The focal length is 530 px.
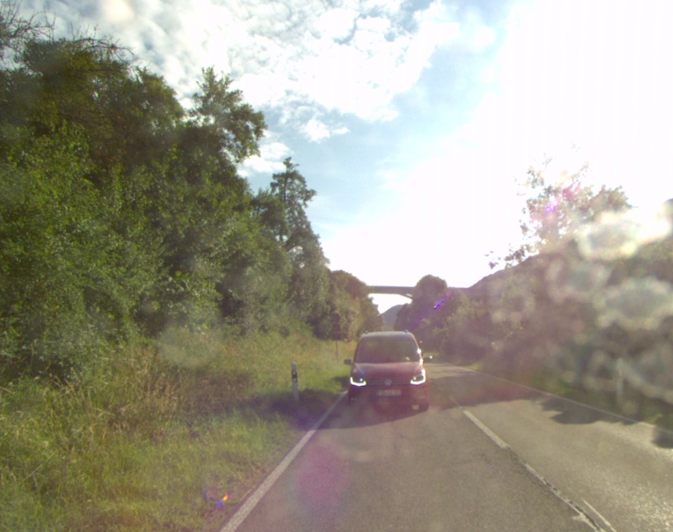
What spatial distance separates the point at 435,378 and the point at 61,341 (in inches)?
647

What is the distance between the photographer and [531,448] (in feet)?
23.8

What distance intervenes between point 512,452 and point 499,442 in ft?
2.46

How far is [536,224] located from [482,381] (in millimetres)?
12709

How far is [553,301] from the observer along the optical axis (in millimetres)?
30275

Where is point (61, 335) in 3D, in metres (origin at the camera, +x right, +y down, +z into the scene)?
(-3.98, 1.07, 8.18)

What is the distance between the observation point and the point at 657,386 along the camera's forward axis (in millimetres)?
16121

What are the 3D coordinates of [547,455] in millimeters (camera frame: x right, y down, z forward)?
(2985, 2644, 6837)

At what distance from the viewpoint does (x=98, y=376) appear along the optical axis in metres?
8.64

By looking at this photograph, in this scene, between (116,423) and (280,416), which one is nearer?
(116,423)

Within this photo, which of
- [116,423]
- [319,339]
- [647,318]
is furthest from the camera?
[319,339]

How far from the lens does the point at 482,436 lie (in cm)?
834

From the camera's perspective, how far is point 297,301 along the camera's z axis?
118 ft

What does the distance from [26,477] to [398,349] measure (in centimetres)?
987

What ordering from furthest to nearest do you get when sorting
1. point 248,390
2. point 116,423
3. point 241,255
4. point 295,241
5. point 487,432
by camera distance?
point 295,241 → point 241,255 → point 248,390 → point 487,432 → point 116,423

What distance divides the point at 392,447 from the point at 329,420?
3489mm

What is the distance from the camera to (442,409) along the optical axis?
11.9 meters

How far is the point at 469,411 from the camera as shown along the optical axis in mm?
11440

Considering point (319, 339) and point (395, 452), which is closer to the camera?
point (395, 452)

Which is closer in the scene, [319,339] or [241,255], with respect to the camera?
[241,255]

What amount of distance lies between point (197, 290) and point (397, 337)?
20.4ft

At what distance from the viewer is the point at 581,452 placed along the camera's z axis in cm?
691

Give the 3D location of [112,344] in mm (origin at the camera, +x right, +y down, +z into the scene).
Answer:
(-4575, 1703, 11440)
